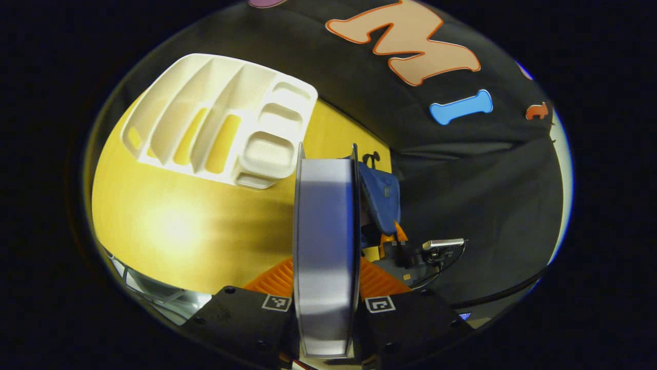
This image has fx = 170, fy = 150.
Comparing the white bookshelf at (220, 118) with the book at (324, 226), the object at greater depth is the white bookshelf.
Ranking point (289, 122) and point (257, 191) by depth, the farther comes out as point (257, 191).
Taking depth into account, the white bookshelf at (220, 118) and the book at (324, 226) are 41.7 centimetres apart.
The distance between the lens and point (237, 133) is 36.4 centimetres.
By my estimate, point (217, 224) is 30.3 centimetres from the camera.
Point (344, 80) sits 41.0 centimetres from the camera.
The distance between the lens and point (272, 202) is 40.4 centimetres.
